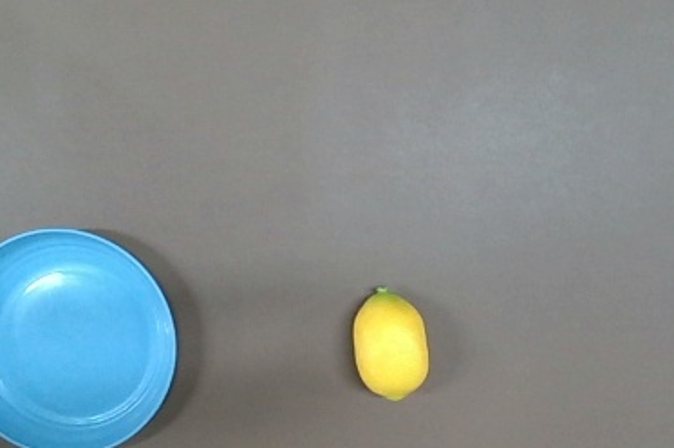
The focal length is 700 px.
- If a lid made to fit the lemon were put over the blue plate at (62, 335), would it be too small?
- Yes.
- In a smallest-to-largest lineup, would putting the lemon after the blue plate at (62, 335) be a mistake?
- Yes.
